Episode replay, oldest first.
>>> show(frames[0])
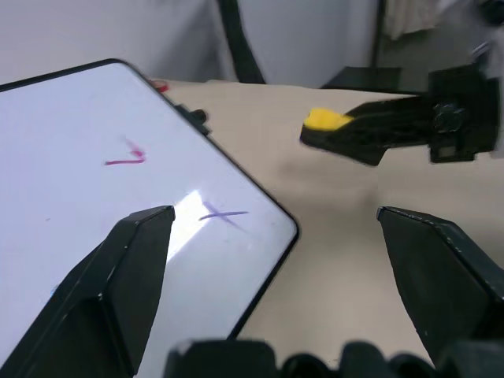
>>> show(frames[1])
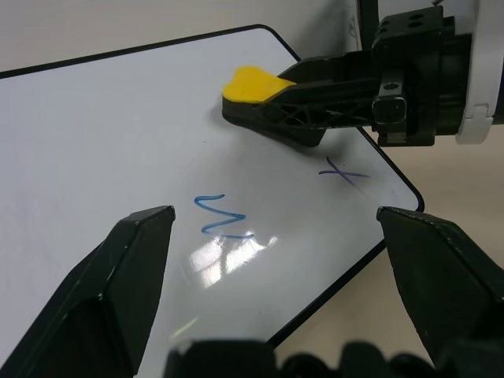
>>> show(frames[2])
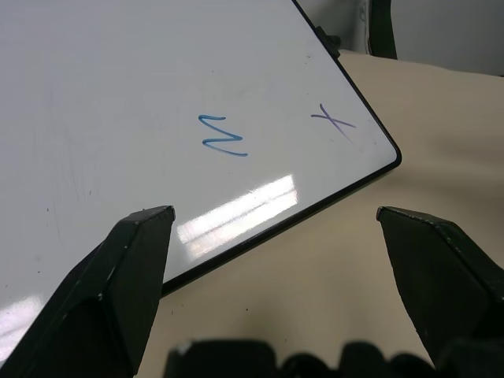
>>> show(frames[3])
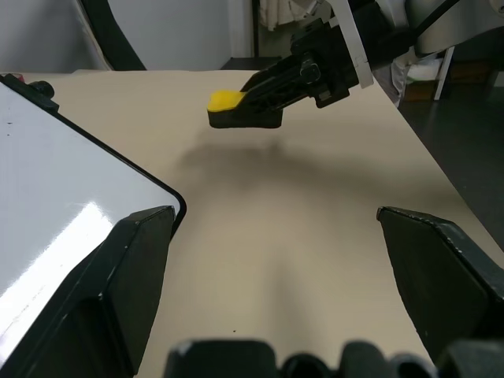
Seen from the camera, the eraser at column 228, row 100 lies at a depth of 10.6 inches.
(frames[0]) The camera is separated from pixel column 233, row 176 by 9.3 inches.
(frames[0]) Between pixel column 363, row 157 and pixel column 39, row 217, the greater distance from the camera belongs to pixel column 363, row 157.
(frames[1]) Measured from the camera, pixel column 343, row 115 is 6.0 inches away.
